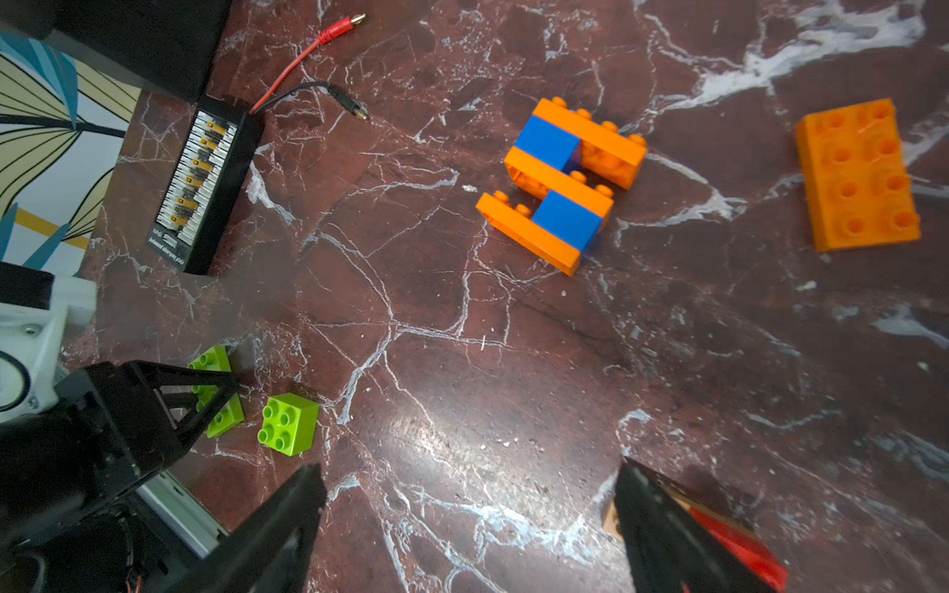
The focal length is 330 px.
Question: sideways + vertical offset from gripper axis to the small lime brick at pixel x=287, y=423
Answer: left: 12.7 cm, then down: 9.4 cm

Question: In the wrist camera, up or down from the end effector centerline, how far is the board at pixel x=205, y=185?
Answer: up: 3.5 cm

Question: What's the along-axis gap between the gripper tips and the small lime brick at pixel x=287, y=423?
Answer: approximately 10.7 cm

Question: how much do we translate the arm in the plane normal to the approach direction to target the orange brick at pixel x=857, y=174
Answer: right: 18.2 cm, then up: 6.4 cm

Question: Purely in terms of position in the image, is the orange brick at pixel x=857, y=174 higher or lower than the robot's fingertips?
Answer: higher

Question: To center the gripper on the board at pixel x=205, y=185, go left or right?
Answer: left

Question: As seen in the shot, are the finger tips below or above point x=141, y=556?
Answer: above

